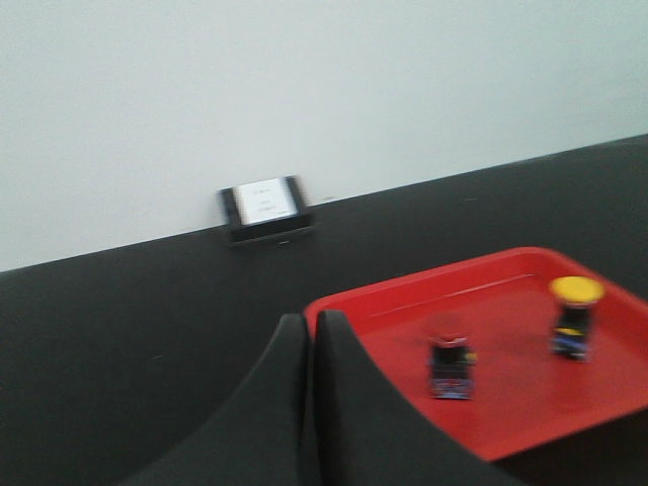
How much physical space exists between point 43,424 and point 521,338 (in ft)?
1.647

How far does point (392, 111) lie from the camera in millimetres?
932

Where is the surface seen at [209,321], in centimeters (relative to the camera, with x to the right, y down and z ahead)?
(-13.4, 12.6, 64.7)

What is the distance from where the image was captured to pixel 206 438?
0.228ft

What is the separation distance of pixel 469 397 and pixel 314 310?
0.192m

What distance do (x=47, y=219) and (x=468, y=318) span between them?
2.240ft

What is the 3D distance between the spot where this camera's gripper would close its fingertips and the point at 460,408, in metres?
0.395

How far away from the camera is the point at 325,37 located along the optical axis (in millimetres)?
842

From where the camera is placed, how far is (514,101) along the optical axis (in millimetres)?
997

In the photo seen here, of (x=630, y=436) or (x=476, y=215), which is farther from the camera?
(x=476, y=215)

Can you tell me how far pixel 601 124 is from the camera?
1080 mm

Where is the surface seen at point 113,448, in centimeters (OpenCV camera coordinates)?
(-18.6, 20.9, 47.3)

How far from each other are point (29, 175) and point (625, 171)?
103.0 cm

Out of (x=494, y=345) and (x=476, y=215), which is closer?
(x=494, y=345)

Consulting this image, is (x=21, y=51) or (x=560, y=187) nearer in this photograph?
(x=21, y=51)

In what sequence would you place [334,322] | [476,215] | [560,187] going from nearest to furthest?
[334,322] → [476,215] → [560,187]

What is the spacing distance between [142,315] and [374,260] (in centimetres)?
33.1

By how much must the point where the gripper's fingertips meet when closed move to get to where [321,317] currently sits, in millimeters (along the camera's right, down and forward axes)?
(2, -8, -4)

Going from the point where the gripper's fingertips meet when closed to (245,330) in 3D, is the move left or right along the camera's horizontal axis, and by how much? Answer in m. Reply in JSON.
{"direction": "left", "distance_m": 0.084}

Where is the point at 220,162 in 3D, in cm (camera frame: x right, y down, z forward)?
(-16.4, -10.7, 88.2)

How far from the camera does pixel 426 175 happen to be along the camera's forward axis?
3.296 feet

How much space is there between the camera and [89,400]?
0.536 meters

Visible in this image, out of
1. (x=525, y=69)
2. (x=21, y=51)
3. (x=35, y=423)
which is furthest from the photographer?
(x=525, y=69)

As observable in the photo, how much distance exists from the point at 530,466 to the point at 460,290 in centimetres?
25.2

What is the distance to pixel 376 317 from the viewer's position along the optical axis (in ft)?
1.983

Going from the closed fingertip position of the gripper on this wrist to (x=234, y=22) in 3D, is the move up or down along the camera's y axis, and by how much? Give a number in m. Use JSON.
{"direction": "up", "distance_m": 0.347}

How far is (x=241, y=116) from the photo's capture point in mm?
860
